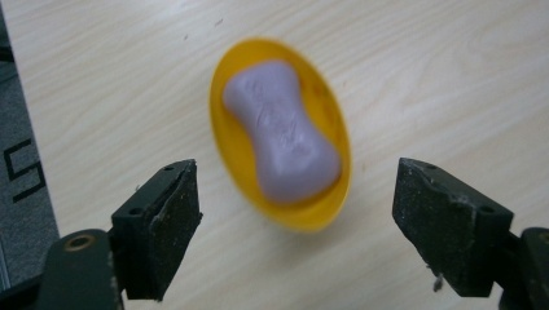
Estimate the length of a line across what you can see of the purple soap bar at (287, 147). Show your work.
Actual size: about 8.7 cm
Edges: (247, 68), (311, 195)
Size in the image = sqrt((311 - 247)^2 + (195 - 68)^2) = 142 px
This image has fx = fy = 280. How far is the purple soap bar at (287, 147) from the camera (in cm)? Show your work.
Distance from the camera = focal length * actual size / size in the image = 280 * 8.7 / 142 = 17.2 cm
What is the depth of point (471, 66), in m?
0.23
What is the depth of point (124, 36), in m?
0.26
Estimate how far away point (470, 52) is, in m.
0.23
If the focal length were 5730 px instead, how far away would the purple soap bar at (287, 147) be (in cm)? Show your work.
Distance from the camera = focal length * actual size / size in the image = 5730 * 8.7 / 142 = 351.1 cm
